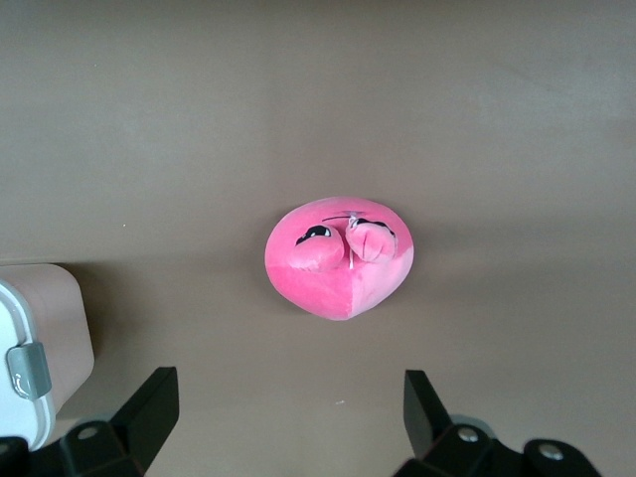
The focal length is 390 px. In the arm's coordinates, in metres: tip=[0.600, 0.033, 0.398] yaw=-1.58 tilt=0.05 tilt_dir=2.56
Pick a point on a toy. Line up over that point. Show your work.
Toy: pixel (340, 258)
Where the gripper would land: (313, 266)
Gap right in the picture ~ 0.026 m
Gap up in the picture ~ 0.005 m
Picture right, in the arm's axes = (cos(yaw), sin(yaw)) = (cos(-1.58), sin(-1.58)) = (-0.009, -1.000)
Picture up, in the arm's axes = (-sin(yaw), cos(yaw)) = (1.000, -0.009)
Move = gap right * picture right + gap up * picture up = 0.026 * (-0.009, -1.000) + 0.005 * (1.000, -0.009) = (0.005, -0.026) m
New position = tip + move = (0.600, 0.033) + (0.005, -0.026) = (0.605, 0.007) m
Length of the move = sqrt(0.005**2 + (-0.026)**2) = 0.026 m
Lined up already (within 0.02 m)? 0.026 >= 0.02, so no
